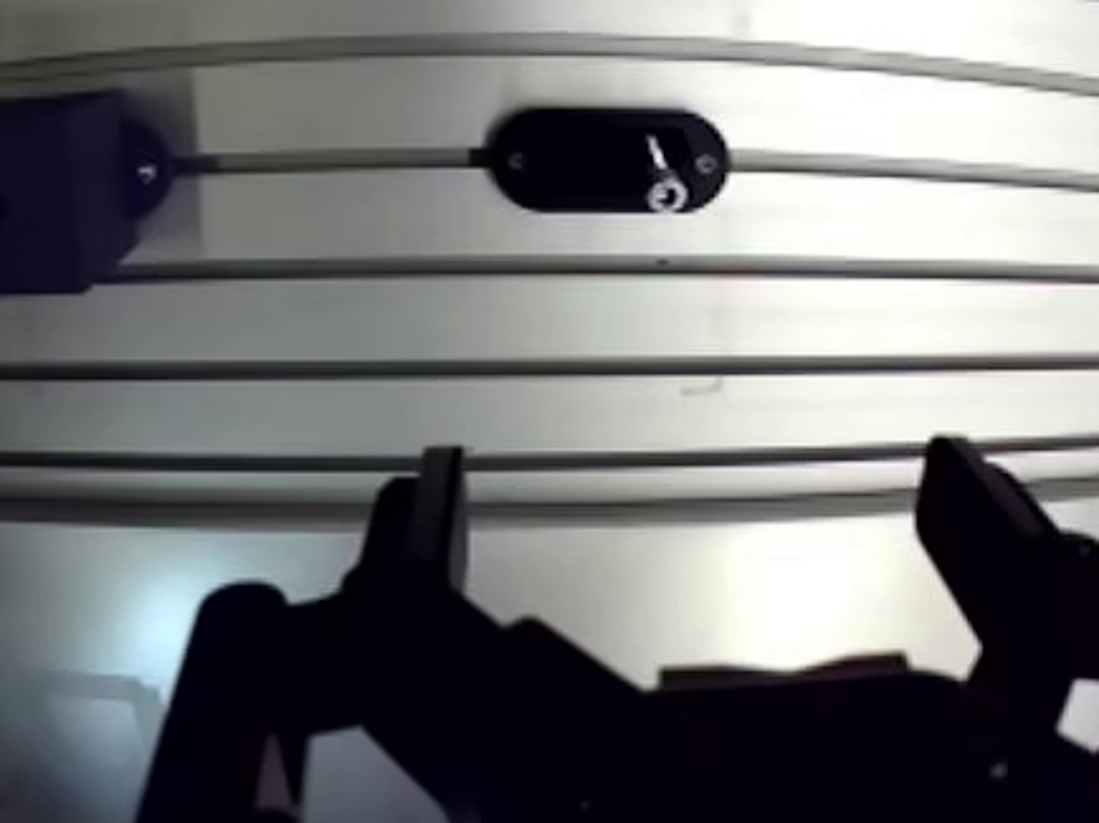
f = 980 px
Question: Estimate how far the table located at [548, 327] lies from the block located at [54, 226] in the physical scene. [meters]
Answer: 0.225 m

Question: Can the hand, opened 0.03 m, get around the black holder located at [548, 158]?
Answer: No

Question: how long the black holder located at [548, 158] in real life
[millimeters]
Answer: 110 mm

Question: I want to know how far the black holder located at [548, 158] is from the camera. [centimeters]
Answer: 41.3 cm

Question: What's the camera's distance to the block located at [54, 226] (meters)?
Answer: 0.352 m

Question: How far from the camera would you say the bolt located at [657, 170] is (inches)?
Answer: 16.2 in

